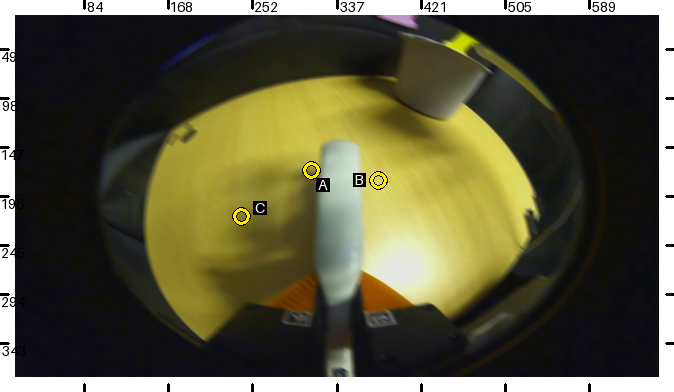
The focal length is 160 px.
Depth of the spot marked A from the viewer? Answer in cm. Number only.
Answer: 23.2
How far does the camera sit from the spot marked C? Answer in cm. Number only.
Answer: 20.0
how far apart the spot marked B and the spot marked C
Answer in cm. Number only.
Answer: 21.0
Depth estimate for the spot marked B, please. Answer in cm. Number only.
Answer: 23.2
